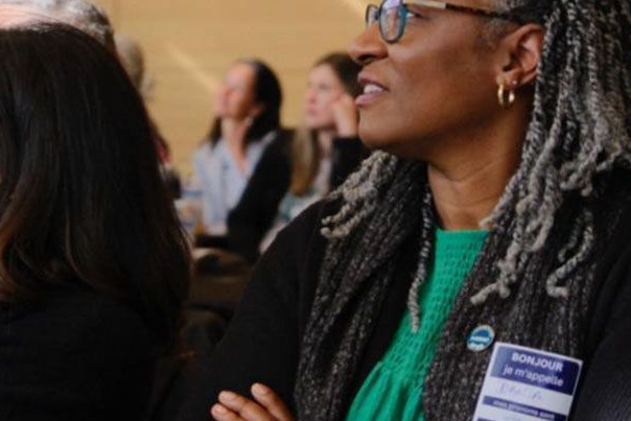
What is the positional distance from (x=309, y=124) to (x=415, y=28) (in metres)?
11.9

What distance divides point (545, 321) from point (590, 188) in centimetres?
18

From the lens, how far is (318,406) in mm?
4023

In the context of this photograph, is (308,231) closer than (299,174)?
Yes

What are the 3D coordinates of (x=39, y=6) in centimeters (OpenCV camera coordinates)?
(-61, -45, 725)

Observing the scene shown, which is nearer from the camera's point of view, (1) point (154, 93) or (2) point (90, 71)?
(2) point (90, 71)

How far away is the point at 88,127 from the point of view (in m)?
4.22

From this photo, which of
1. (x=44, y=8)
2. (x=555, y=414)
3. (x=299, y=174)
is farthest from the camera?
(x=299, y=174)

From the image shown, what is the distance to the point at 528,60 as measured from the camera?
4.14 meters

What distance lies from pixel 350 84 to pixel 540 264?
10.9 metres

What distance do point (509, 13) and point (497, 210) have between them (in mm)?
265

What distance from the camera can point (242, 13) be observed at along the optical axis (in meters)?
18.1

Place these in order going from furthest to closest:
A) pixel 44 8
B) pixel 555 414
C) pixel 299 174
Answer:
1. pixel 299 174
2. pixel 44 8
3. pixel 555 414

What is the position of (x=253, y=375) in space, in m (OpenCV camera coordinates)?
(-0.08, 0.21, 4.13)

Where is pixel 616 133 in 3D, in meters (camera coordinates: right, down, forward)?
(0.37, -0.09, 3.98)

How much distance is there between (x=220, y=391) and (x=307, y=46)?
45.6 ft

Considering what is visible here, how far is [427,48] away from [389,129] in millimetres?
113

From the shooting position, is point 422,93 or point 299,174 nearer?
point 422,93

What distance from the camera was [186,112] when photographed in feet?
59.9

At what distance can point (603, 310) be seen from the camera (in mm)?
3794

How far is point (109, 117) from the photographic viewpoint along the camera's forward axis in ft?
13.9

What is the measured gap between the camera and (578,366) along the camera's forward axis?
12.3 ft

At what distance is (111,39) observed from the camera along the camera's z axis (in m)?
6.95
